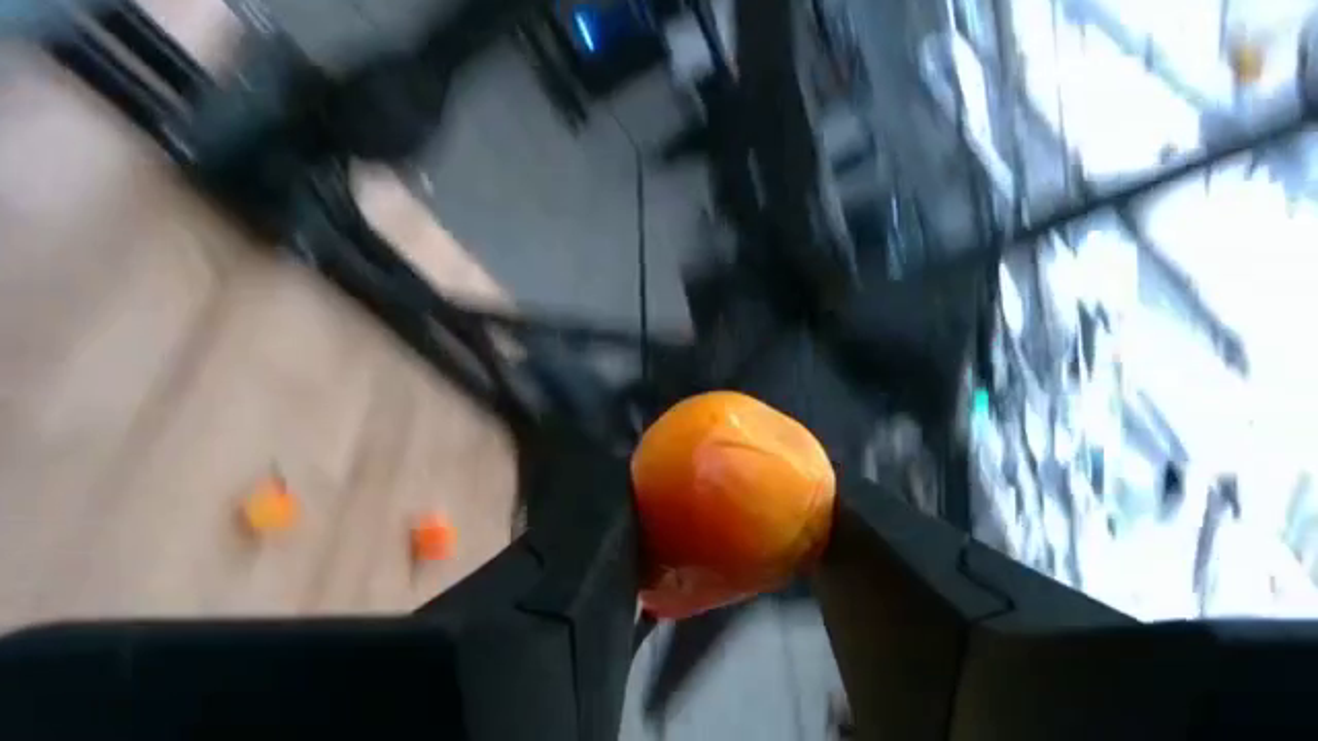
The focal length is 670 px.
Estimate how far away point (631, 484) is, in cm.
9.3
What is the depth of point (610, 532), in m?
0.079
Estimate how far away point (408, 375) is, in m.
0.600
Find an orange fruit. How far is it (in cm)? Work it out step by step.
Position in the image: (734, 482)
Opposite edges: (725, 393), (744, 595)
Apparent size = √((744 − 725)² + (595 − 393)²) = 203 px
Actual size ≈ 2.9 cm
Distance from the camera = focal length × actual size / apparent size = 670 × 2.9 / 203 = 9.6 cm
